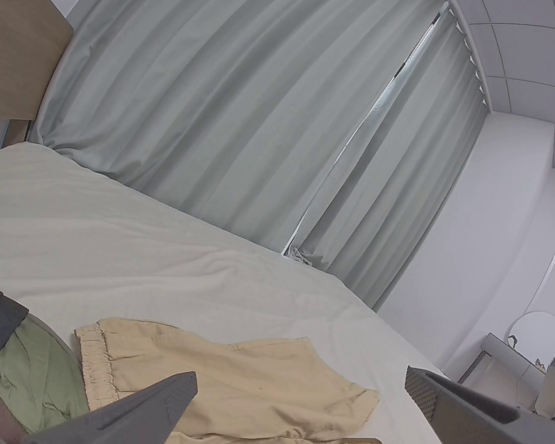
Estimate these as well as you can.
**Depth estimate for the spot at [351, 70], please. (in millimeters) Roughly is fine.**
around 1142mm

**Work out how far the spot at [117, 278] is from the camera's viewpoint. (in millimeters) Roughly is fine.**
around 347mm

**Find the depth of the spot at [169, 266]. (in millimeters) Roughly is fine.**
around 497mm

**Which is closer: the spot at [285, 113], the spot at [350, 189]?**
the spot at [285, 113]

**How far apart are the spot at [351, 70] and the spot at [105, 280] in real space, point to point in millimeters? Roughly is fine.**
around 1447mm

